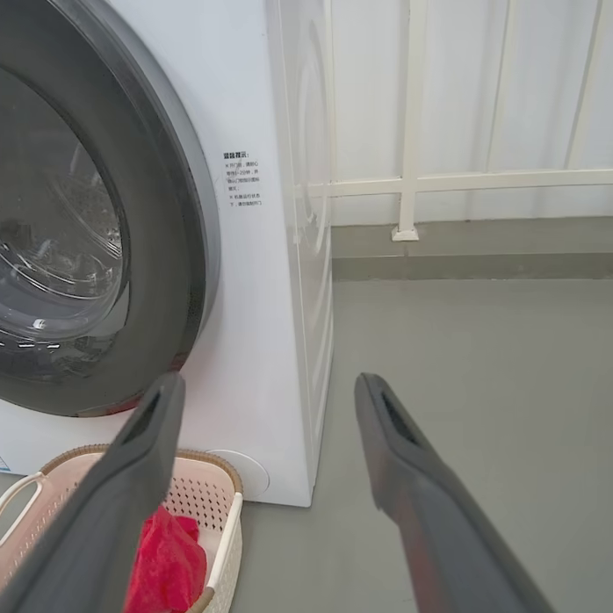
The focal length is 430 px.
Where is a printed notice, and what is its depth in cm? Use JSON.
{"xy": [242, 165], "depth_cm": 35.7}
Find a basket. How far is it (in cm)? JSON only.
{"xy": [204, 494], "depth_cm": 54.6}
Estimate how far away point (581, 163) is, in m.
1.05
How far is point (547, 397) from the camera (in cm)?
72.0
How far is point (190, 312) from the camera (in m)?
0.39
